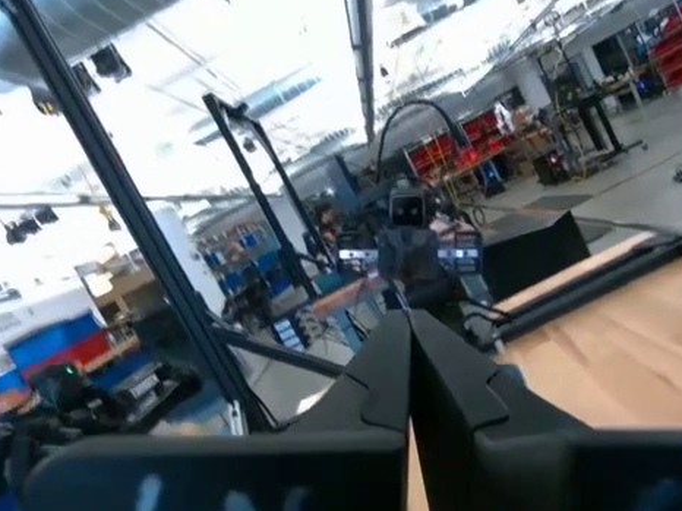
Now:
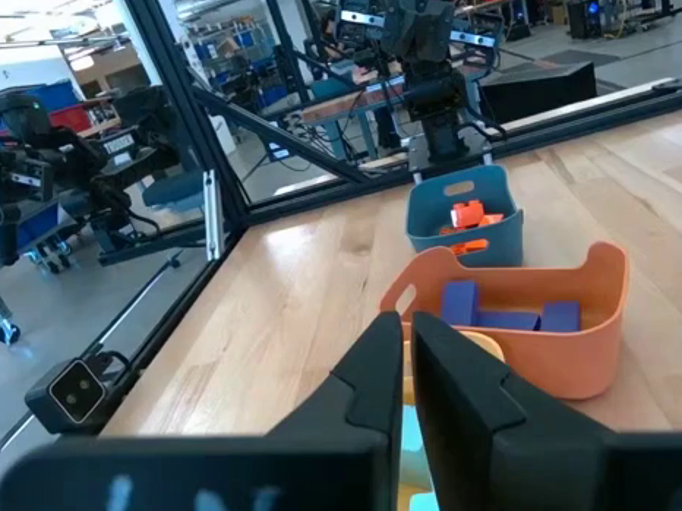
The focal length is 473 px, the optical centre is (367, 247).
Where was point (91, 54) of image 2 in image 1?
[110, 279]
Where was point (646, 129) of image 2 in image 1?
[639, 291]
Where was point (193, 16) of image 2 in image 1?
[200, 230]
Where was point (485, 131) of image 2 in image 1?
[489, 316]
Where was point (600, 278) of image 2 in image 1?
hidden
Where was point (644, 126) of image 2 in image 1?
[636, 289]
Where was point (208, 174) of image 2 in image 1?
[233, 406]
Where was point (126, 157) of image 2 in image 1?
[151, 397]
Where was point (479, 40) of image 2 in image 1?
[464, 252]
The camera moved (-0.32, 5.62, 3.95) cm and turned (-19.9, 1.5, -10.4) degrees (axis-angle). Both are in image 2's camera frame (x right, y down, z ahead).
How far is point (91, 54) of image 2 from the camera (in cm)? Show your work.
Same point in image 1: (110, 279)
Lens distortion: small
Without the rotation = (110, 279) rotated by (19.9, -1.5, 10.4) degrees = (92, 58)
Disparity in y = 58 − 54 = 4 px, too small to triangulate
Depth ≈ 431.0 cm
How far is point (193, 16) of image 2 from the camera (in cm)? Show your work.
Same point in image 1: (200, 230)
Lens distortion: small
Without the rotation = (200, 230) rotated by (19.9, -1.5, 10.4) degrees = (192, 20)
Disparity in y = 20 − 16 = 4 px, too small to triangulate
Depth ≈ 438.6 cm
